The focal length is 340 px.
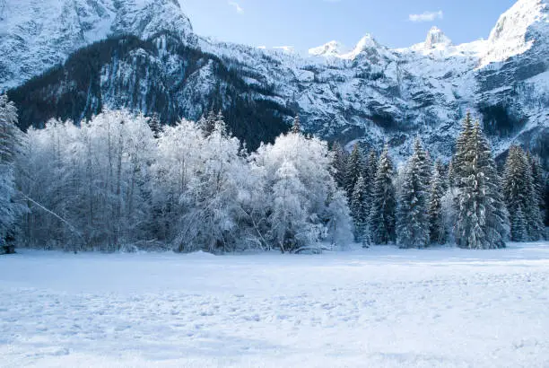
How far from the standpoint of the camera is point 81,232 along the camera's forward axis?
81.6 ft

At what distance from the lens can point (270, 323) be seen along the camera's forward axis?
22.4 feet

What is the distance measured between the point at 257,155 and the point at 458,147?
24.8 meters

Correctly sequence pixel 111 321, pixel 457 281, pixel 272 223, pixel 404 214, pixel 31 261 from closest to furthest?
pixel 111 321, pixel 457 281, pixel 31 261, pixel 272 223, pixel 404 214

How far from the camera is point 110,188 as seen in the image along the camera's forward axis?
89.6ft

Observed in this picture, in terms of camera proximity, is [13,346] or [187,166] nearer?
[13,346]

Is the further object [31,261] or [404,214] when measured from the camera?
[404,214]

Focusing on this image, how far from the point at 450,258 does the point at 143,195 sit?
24939mm

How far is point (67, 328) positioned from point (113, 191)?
2334cm

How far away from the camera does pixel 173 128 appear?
2916 cm

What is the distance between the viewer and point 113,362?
461 cm

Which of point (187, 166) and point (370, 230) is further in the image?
point (370, 230)

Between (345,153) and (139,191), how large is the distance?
4690 cm

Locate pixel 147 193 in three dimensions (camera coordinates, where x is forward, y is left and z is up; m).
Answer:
(29.70, 11.15, -0.83)

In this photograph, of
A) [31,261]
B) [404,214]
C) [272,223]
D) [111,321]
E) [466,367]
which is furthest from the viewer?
[404,214]

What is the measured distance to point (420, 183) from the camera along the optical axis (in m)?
37.3

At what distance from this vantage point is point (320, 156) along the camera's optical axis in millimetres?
31188

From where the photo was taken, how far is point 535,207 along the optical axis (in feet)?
155

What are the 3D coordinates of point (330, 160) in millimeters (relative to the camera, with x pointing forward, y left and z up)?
(31750, -5263, 2232)

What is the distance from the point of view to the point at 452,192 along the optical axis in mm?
43031

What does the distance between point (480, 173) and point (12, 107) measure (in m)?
41.1

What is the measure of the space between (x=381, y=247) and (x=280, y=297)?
3129 centimetres

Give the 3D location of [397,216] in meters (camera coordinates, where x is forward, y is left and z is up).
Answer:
(38.50, -14.04, -3.73)
